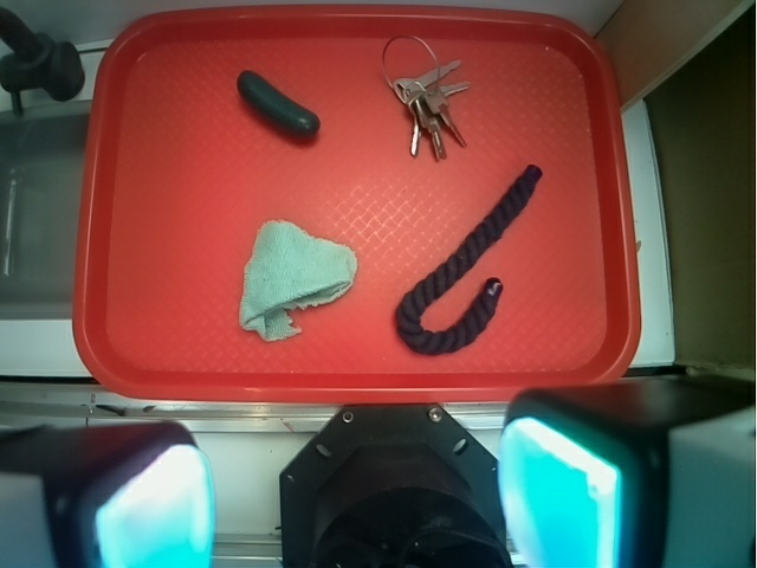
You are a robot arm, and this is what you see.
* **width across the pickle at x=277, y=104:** 0.023m
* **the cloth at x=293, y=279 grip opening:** 0.067m
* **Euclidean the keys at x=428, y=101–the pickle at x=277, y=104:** 0.121m
